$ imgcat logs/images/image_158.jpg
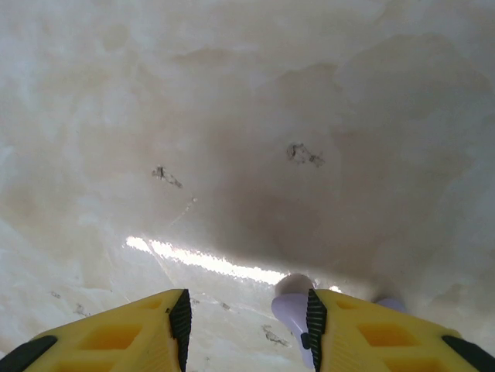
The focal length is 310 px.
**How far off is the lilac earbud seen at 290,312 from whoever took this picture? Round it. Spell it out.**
Eleven centimetres.

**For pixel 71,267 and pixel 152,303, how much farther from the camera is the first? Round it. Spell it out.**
Six centimetres.

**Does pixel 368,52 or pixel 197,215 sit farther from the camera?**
Pixel 197,215.

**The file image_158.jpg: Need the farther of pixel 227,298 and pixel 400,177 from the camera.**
Pixel 227,298.

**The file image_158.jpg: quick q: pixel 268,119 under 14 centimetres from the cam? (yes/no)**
Yes.

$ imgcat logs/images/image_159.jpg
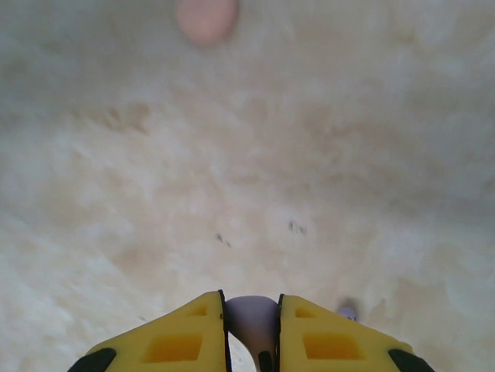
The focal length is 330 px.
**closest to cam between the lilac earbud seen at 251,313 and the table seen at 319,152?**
The lilac earbud.

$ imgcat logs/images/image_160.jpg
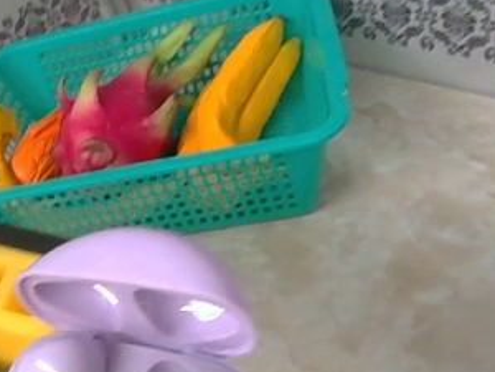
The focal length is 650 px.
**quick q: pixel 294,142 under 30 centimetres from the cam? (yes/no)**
No.

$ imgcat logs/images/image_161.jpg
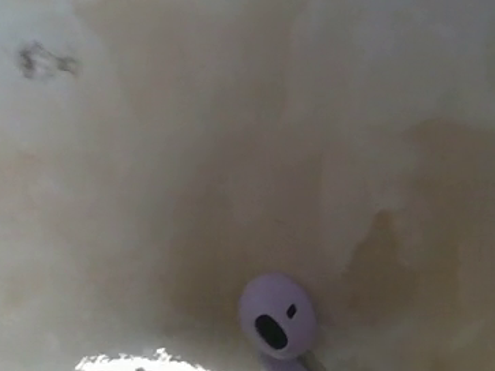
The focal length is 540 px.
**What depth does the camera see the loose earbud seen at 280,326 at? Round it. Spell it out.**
Nine centimetres.

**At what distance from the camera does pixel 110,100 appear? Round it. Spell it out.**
Ten centimetres.

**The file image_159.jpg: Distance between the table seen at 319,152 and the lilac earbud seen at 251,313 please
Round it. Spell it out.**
Seventeen centimetres.

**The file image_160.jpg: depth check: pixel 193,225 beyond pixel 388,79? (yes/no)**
No.

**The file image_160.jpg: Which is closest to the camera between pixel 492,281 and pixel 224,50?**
Pixel 492,281.

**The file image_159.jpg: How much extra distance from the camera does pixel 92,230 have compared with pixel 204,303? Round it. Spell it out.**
Eighteen centimetres.

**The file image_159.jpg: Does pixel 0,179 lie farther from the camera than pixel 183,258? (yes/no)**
Yes.

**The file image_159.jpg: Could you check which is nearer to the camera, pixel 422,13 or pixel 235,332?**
Pixel 235,332.

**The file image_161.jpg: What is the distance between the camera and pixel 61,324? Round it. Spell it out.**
Twelve centimetres.

